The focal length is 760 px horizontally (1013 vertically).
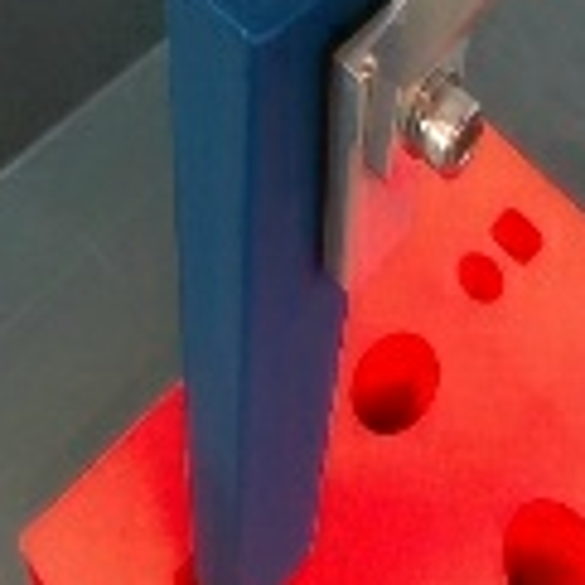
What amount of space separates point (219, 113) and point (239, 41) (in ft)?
0.040

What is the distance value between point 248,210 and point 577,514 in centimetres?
17.5

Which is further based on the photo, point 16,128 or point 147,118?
point 147,118

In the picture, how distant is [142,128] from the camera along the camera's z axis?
37.2 centimetres

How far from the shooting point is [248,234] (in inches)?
4.98

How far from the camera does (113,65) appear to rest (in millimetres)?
383

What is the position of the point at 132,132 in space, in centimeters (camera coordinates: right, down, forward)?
(-7.8, -5.8, 37.0)

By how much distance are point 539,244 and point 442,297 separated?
51 mm

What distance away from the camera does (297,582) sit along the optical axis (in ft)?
0.742

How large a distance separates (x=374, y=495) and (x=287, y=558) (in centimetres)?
4.5

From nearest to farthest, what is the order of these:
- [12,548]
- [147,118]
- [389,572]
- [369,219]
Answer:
1. [369,219]
2. [389,572]
3. [12,548]
4. [147,118]

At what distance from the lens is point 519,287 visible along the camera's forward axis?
0.292 m

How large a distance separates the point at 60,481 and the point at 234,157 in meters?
0.195

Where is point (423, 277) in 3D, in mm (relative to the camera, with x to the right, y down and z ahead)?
(49, -4, 288)

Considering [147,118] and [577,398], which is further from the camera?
[147,118]

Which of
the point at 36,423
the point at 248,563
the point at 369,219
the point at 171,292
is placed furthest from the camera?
the point at 171,292

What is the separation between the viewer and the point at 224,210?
0.127m

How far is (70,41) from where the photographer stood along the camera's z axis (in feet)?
1.175

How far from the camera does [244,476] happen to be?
16.6 cm

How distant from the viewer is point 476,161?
1.050 ft

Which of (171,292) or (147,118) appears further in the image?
(147,118)

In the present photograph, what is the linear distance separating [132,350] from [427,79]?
0.729 feet

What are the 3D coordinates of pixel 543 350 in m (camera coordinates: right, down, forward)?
(0.093, 0.016, 0.279)
